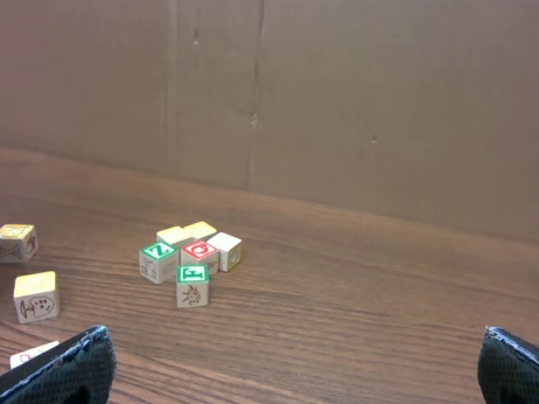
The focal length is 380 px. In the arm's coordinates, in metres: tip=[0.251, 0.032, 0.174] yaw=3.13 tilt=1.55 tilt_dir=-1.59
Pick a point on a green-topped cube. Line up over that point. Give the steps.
Green-topped cube: at (193, 284)
Spot straight below the gripper: below the image
Offset right in the image: about -0.080 m
Offset up in the image: about 0.231 m
Image right, in the arm's axes = (cos(yaw), sin(yaw)) = (cos(3.13), sin(3.13)) = (-1.000, 0.012)
Image up, in the arm's axes = (-sin(yaw), cos(yaw)) = (-0.012, -1.000)
Move = offset right * image right + offset up * image up = -0.080 * (-1.000, 0.012) + 0.231 * (-0.012, -1.000) = (0.077, -0.232) m
Goal = tip + move = (0.251, 0.032) + (0.077, -0.232) = (0.328, -0.200) m
Distance to move = sqrt(0.077^2 + (-0.232)^2) = 0.244 m
Lined up before moving (within 0.02 m)? 0.244 >= 0.02, so no
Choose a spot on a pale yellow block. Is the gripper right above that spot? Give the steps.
Pale yellow block: at (200, 229)
Spot straight below the gripper: below the image
Offset right in the image: about -0.096 m
Offset up in the image: about 0.335 m
Image right, in the arm's axes = (cos(yaw), sin(yaw)) = (cos(3.13), sin(3.13)) = (-1.000, 0.012)
Image up, in the arm's axes = (-sin(yaw), cos(yaw)) = (-0.012, -1.000)
Move = offset right * image right + offset up * image up = -0.096 * (-1.000, 0.012) + 0.335 * (-0.012, -1.000) = (0.092, -0.336) m
Goal = tip + move = (0.251, 0.032) + (0.092, -0.336) = (0.343, -0.304) m
Distance to move = sqrt(0.092^2 + (-0.336)^2) = 0.348 m
Lined up (within 0.02 m)? 0.348 >= 0.02, so no
